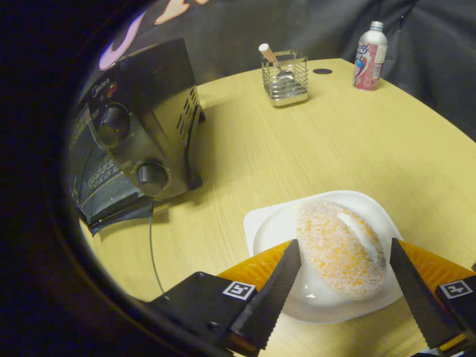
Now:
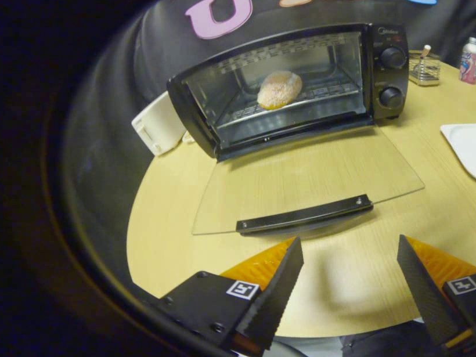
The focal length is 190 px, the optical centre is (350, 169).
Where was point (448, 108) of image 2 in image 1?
[296, 148]
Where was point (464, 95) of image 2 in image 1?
[350, 112]
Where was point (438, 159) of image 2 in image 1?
hidden
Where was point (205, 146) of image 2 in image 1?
out of view
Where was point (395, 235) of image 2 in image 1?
out of view
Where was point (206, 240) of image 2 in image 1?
out of view
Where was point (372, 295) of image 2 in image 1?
out of view
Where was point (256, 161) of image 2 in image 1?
out of view
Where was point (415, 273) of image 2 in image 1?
on the gripper
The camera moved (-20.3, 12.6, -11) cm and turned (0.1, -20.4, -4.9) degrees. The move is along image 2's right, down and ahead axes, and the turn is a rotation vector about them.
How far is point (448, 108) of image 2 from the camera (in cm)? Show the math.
Same point in image 1: (296, 148)
Lens distortion: too large to triangulate
Depth by eye ~ 37.8 cm
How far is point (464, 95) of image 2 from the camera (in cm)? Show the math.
Same point in image 1: (350, 112)
Lens distortion: too large to triangulate
Depth by eye ~ 43.9 cm
